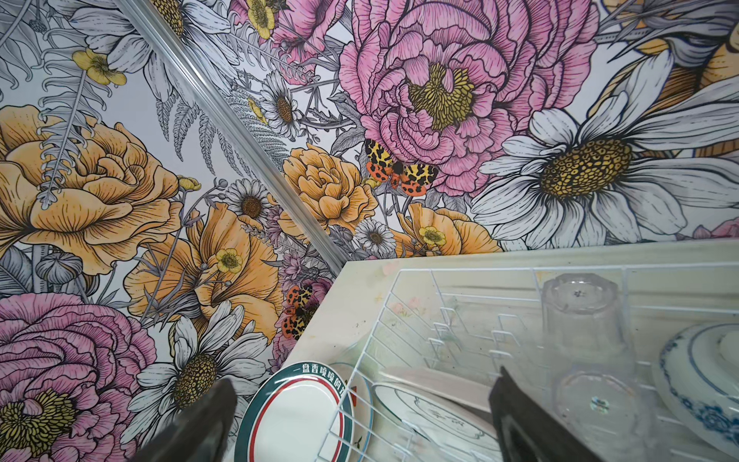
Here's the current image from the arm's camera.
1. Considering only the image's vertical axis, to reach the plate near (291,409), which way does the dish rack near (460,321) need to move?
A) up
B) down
B) down
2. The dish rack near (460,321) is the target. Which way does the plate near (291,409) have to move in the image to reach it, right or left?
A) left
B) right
B) right
